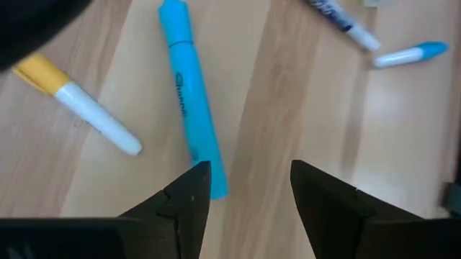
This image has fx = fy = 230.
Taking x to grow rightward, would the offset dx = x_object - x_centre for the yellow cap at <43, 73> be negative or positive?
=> negative
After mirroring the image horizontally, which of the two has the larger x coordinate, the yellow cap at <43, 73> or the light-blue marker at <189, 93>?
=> the yellow cap
